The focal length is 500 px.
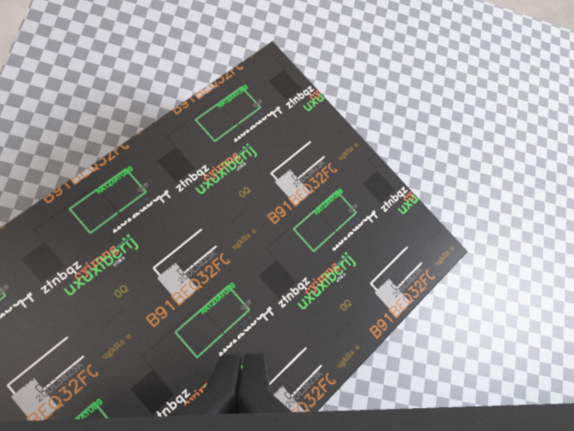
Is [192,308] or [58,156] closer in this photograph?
[192,308]

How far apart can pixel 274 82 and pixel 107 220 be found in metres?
0.10

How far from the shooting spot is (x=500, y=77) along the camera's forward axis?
38.7 cm

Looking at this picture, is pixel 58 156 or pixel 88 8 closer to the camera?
pixel 58 156

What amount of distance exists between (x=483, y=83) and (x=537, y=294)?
6.36 inches

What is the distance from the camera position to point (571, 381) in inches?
12.92

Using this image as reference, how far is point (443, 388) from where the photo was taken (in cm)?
30.8

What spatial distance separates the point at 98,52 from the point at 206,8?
0.267 ft

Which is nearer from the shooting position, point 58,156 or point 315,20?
point 58,156

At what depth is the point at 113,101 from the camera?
1.035ft

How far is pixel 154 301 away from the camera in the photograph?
0.20 m

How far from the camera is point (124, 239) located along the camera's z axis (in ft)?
0.67

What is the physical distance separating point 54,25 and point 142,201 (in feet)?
0.61

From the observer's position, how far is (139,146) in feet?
0.71

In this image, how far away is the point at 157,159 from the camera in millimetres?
217

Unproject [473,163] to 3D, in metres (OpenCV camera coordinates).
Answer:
(0.135, -0.037, 0.360)

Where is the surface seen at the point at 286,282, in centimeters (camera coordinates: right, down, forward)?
(0.0, 2.9, 21.4)
